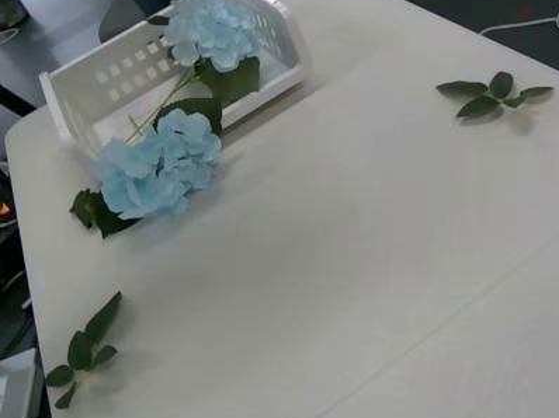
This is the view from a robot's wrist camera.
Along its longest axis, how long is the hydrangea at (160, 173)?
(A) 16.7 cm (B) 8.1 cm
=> A
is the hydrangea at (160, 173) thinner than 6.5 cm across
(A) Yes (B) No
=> B
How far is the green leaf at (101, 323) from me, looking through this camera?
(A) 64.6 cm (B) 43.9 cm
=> A
